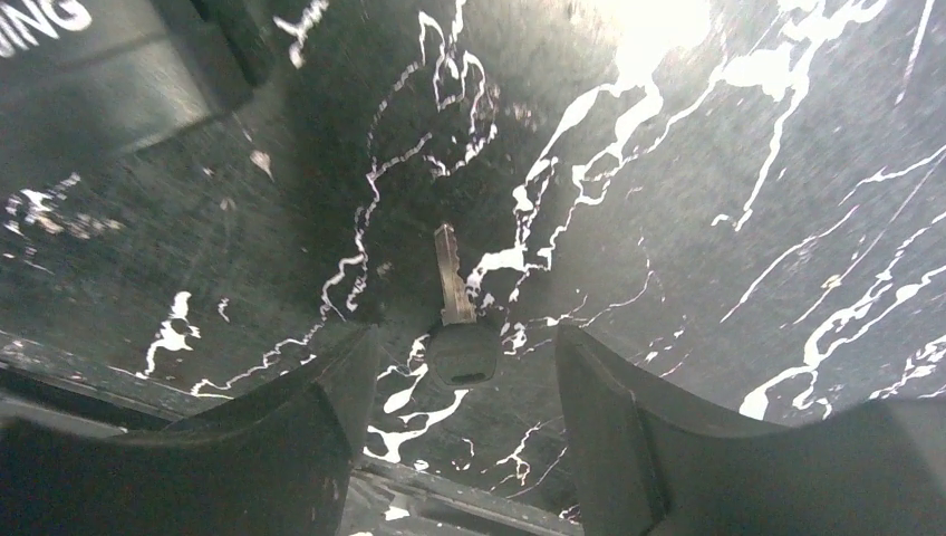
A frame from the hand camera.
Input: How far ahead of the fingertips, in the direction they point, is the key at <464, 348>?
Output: 0.6 cm
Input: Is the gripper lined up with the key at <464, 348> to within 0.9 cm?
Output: no
